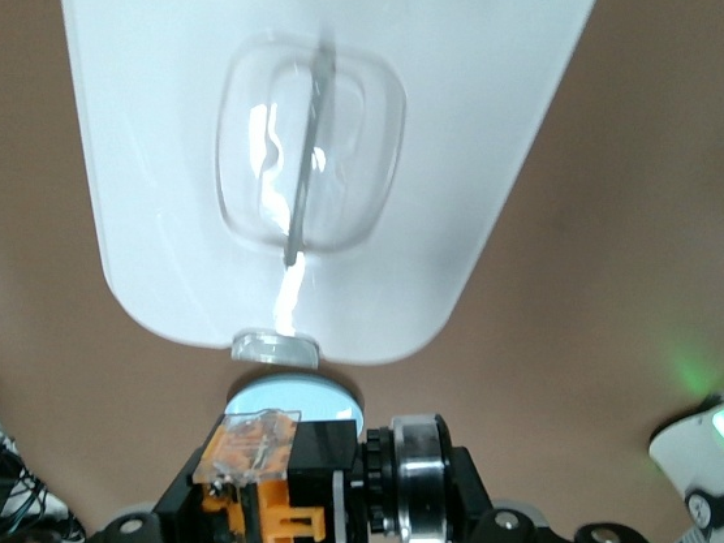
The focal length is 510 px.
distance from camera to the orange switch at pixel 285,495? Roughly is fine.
5 inches.

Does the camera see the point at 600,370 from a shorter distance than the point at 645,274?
No.

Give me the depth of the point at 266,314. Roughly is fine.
14 inches.

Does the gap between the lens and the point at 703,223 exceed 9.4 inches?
Yes.

